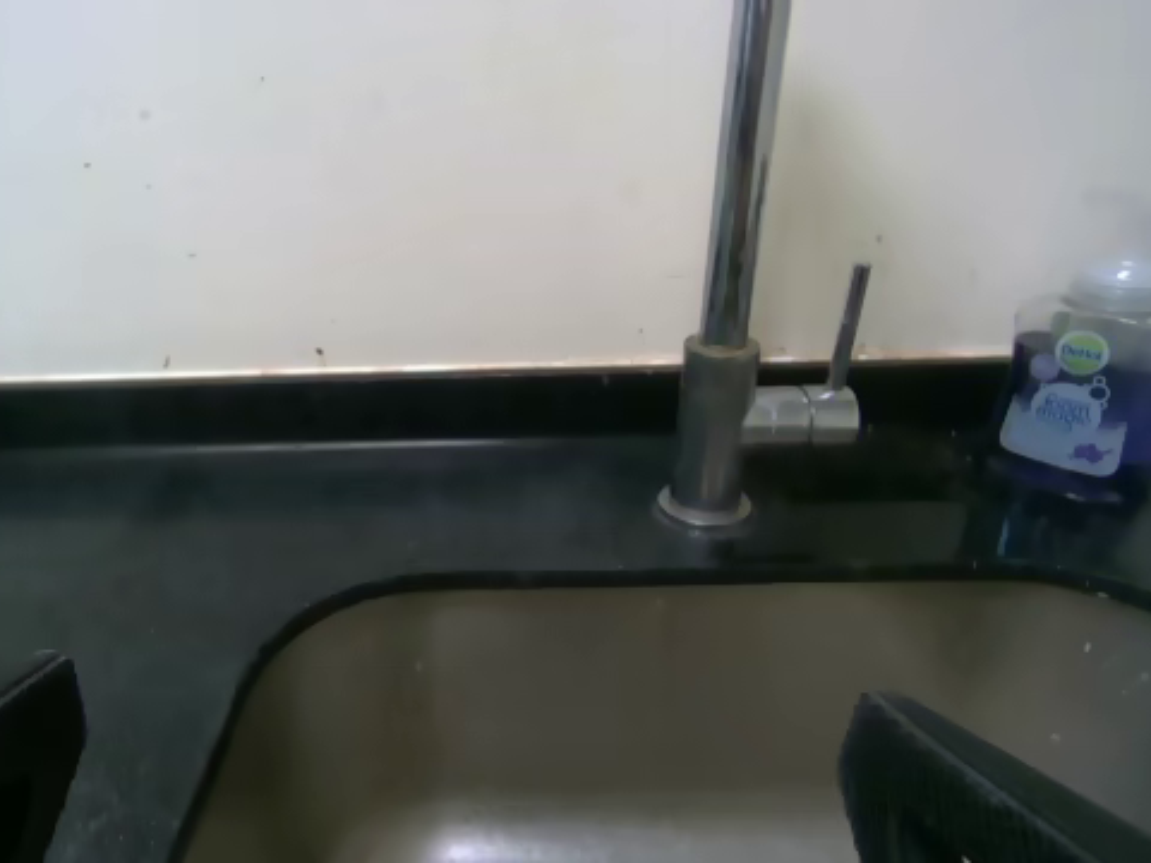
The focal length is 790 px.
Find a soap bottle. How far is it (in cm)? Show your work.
Location: (1106, 348)
Opposite edges: (1046, 487), (1141, 259)
Span in the image = √((1141 − 1046)² + (487 − 259)²) = 247 px
Physical span ≈ 12.6 cm
Depth = focal length × physical span ÷ span in the image = 790 × 12.6 ÷ 247 = 40.3 cm
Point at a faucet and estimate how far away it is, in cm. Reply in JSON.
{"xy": [734, 411], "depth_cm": 38.5}
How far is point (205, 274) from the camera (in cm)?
47.7
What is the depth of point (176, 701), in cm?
31.2
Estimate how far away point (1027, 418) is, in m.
0.446
